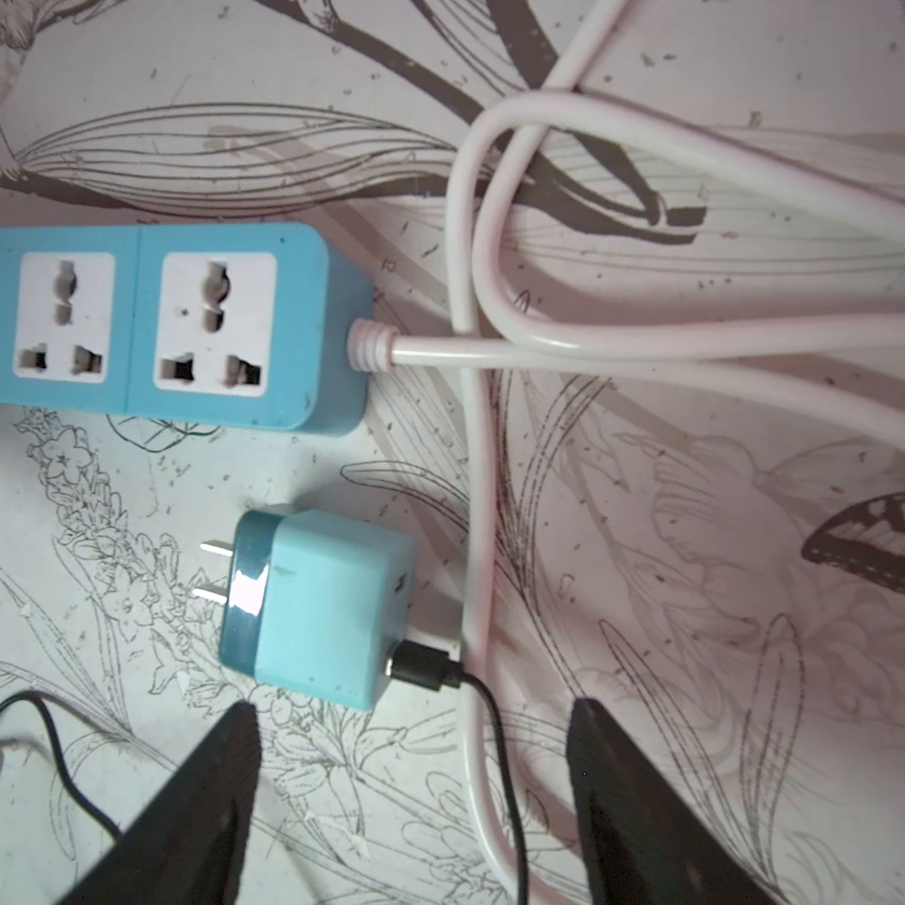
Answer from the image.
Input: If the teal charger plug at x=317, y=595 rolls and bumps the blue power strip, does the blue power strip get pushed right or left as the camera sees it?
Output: left
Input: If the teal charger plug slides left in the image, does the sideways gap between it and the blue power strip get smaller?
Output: yes
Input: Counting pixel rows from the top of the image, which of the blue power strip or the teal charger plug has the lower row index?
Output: the blue power strip
